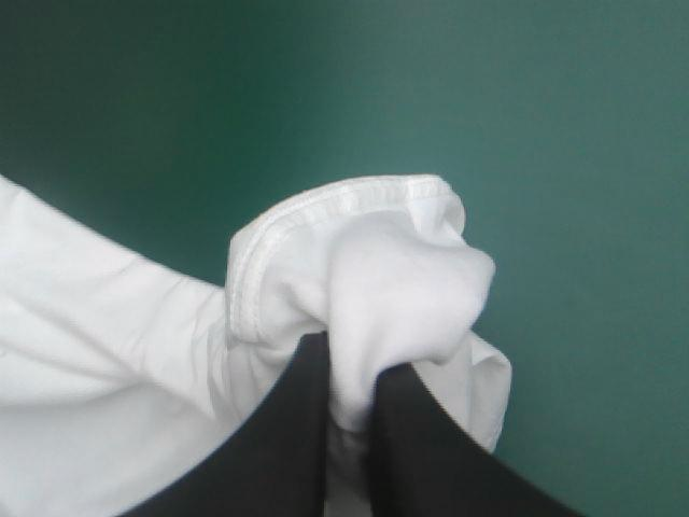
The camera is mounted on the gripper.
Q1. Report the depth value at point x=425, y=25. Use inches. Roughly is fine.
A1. It's 14 inches away.

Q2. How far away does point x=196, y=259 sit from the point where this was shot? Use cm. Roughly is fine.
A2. I'd say 34 centimetres.

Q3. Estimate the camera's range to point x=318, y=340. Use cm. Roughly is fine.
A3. 11 centimetres from the camera.

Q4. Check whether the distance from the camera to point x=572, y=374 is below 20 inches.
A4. yes

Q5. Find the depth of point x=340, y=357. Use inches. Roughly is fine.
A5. Close to 4 inches.

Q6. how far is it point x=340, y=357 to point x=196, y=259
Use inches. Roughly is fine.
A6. Approximately 10 inches.

